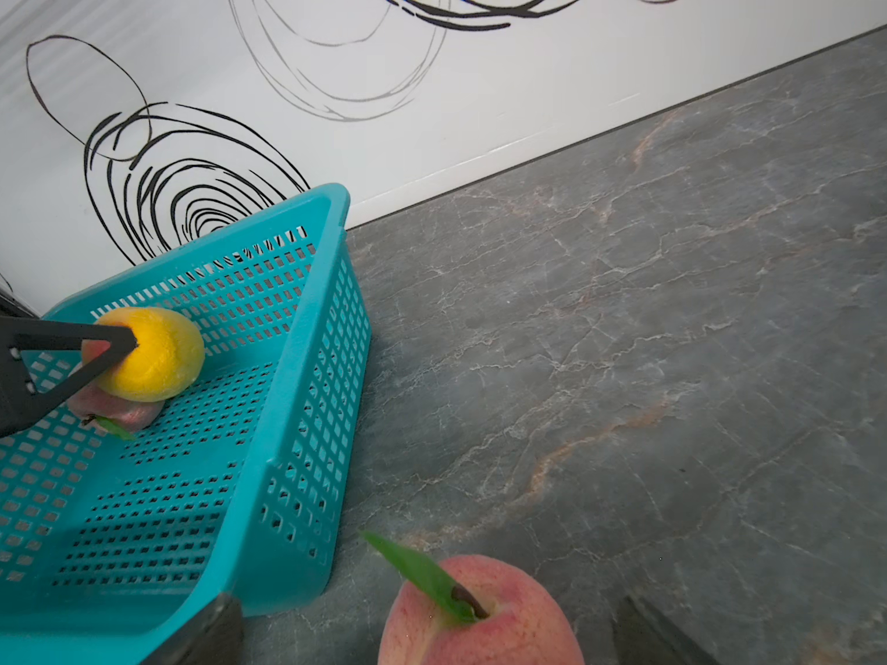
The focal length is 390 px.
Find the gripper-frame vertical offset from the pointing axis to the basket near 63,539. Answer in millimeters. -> The TCP, moving up or down in the end effector's frame to center on the basket near 63,539, needs to go 197 millimeters down.
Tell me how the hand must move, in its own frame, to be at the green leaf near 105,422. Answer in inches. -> Move 11.3 inches to the left, 4.8 inches down and 8.5 inches forward.
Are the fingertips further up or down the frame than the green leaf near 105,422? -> The fingertips are further down in the frame.
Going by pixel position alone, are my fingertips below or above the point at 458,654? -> In the photo, the fingertips are above the point at 458,654.
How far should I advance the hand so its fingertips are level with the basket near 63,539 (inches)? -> Looks like 6.4 inches.
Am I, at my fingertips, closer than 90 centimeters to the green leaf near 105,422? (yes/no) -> yes
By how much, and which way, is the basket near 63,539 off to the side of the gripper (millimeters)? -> That's 313 millimeters to the left.
